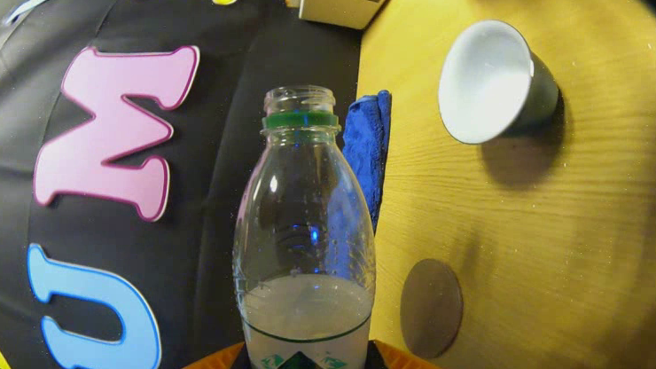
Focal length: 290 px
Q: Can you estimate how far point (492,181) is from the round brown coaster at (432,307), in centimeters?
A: My estimate is 10.9 centimeters.
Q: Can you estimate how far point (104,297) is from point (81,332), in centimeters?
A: My estimate is 14.1 centimeters.
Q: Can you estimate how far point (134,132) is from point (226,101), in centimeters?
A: My estimate is 18.2 centimeters.
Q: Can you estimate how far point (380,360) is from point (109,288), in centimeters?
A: My estimate is 53.1 centimeters.
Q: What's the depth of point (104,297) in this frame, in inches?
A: The camera is 15.0 inches from point (104,297).
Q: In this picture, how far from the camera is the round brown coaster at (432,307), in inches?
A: It's roughly 7.2 inches from the lens.
